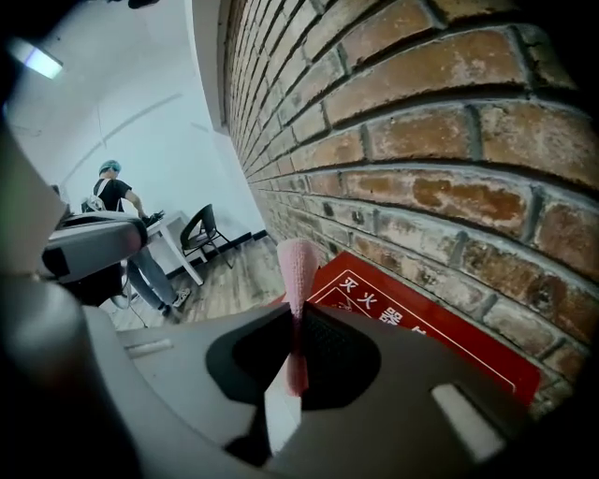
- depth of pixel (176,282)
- The camera depth at pixel (176,282) is 1.458 meters.
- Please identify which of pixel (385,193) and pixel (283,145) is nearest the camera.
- Pixel (385,193) and pixel (283,145) differ in depth, and the closer of them is pixel (385,193).
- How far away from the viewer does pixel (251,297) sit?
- In camera coordinates, pixel (251,297) has a depth of 0.974 meters.
